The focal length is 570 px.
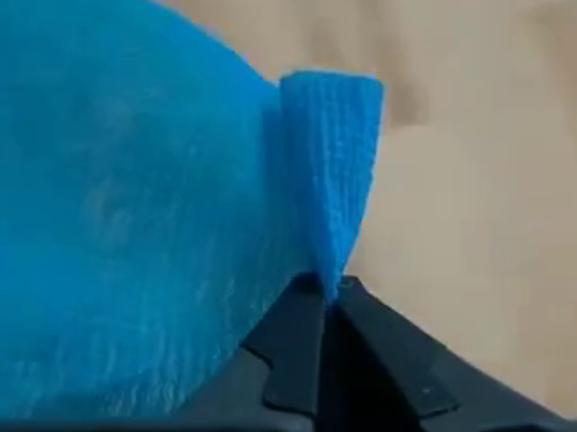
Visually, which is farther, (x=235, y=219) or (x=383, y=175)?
(x=383, y=175)

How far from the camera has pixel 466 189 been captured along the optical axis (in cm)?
17.3

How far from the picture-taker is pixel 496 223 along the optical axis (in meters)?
0.17

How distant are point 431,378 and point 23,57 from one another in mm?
156

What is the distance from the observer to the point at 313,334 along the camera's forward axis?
0.08 m

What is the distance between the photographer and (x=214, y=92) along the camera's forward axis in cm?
15.9

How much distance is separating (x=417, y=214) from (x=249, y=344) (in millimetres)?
106

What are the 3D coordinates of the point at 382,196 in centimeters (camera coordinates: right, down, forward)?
(2.8, -0.6, 17.4)

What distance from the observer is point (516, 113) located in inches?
7.10

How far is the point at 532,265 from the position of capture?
16.3cm

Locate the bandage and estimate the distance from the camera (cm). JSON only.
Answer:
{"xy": [330, 244], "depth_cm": 10.9}

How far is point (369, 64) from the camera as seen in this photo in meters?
0.19

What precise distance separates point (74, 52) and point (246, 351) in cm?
13.0

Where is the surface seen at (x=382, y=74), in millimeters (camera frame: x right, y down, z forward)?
(31, -47, 189)

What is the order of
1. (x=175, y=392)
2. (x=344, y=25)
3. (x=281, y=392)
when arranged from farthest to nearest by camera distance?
(x=344, y=25) → (x=175, y=392) → (x=281, y=392)

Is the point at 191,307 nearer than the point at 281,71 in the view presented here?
Yes

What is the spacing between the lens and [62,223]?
15.0cm
